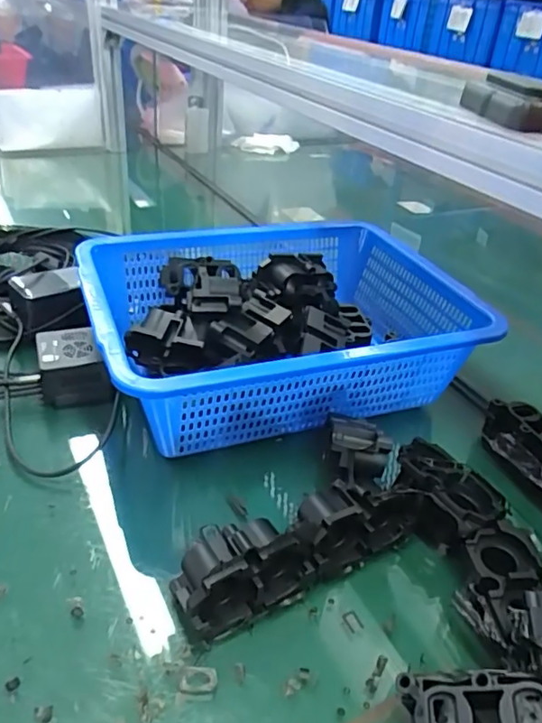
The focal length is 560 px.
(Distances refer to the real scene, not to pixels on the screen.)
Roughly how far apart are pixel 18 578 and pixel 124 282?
0.379m

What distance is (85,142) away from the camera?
152.4 cm

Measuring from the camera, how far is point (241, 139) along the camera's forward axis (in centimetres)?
163.4

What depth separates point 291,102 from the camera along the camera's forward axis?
149.6 cm

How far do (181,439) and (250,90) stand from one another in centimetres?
132.8

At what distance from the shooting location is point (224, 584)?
1.330 ft

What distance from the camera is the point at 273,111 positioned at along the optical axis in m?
1.591

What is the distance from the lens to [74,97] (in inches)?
57.18

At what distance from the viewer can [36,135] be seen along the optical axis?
1.501 metres

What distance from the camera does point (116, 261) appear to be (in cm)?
67.7

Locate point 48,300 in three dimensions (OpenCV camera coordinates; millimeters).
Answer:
(-271, -74, 683)

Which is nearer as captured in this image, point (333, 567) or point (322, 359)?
point (333, 567)

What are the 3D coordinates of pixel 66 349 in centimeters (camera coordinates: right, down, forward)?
(-21.9, -1.2, 59.9)

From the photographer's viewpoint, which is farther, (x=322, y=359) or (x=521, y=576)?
(x=322, y=359)

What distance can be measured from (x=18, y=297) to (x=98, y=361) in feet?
0.564

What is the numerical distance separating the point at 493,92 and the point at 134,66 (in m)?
1.822

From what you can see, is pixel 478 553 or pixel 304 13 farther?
pixel 304 13

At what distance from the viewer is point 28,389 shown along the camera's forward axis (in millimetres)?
591

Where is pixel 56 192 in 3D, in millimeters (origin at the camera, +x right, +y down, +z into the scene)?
(-582, -456, 1535)

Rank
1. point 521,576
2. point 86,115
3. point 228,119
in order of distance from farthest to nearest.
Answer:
point 228,119
point 86,115
point 521,576

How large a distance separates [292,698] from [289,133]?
1.567 metres

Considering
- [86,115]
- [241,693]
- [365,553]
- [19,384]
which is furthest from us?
[86,115]

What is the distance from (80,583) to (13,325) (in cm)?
41.6
